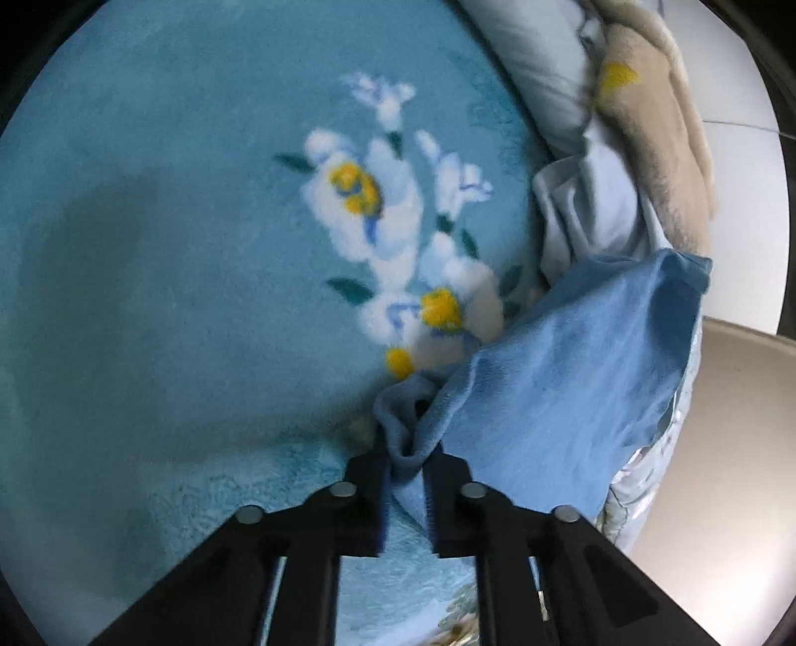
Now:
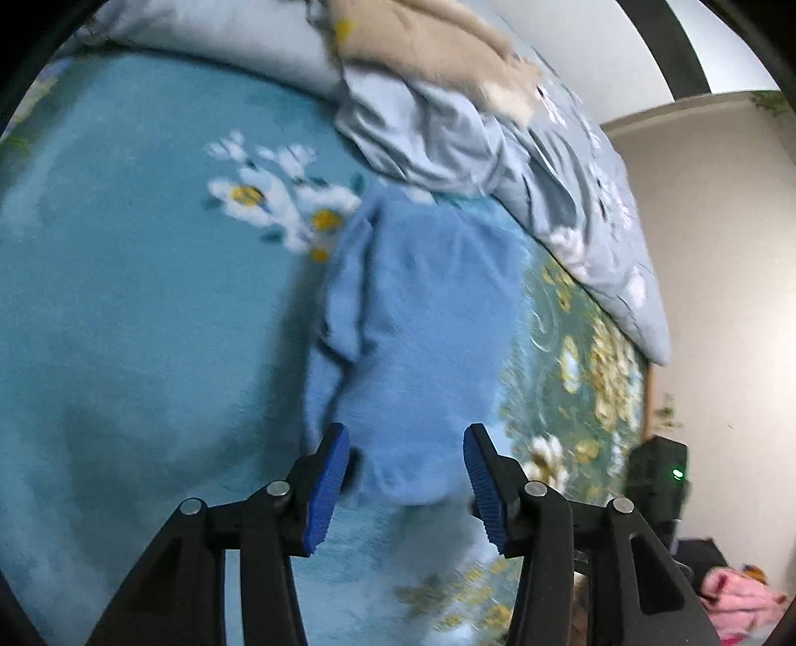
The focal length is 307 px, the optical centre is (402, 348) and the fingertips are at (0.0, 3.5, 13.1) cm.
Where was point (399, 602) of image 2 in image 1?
out of view
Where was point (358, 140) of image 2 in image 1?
[548, 218]
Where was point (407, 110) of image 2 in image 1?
[621, 227]
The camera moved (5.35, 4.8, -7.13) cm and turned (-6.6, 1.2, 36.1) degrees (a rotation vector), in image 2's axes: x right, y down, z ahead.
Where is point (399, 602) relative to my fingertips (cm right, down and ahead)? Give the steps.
Match in image 1: out of view, so can't triangulate
Estimated depth ≈ 20.8 cm
Right of the camera ≈ -0.3 cm
Down from the camera ≈ 23.1 cm
Offset = (right, down, depth) - fingertips = (-0.3, 23.1, 20.8) - (0.0, 3.5, 13.1) = (-0.3, 19.6, 7.7) cm
Would closing now pinch that exact spot? no
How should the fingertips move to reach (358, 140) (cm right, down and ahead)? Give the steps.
Match in image 1: (548, 218)
Lens distortion: too large to triangulate
Estimated depth ≈ 21.4 cm
Right of the camera ≈ -3.7 cm
Down from the camera ≈ -17.6 cm
Offset = (right, down, depth) - fingertips = (-3.7, -17.6, 21.4) - (0.0, 3.5, 13.1) = (-3.7, -21.1, 8.3) cm
Would closing now pinch that exact spot? no
